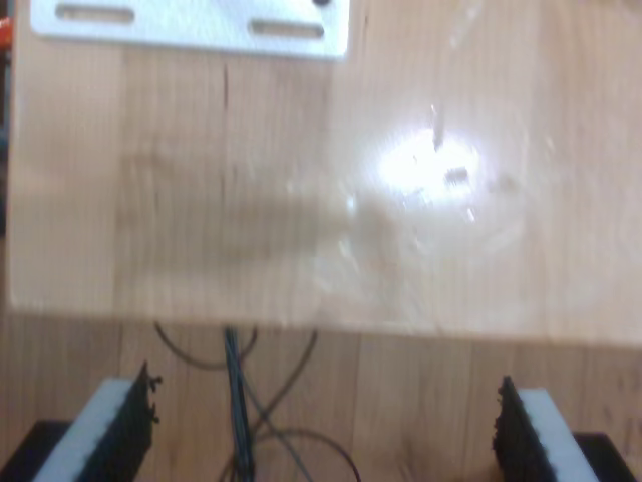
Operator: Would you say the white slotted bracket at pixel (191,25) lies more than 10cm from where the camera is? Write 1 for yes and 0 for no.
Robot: 1
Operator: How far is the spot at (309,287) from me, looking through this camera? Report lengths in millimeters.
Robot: ~278mm
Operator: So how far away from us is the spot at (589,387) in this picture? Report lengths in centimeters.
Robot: ~87.3cm
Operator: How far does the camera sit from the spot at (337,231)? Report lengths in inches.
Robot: ~10.9in
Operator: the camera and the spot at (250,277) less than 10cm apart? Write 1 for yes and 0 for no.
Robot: 0
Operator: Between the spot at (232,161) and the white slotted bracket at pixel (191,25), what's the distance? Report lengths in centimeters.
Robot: ~5.9cm
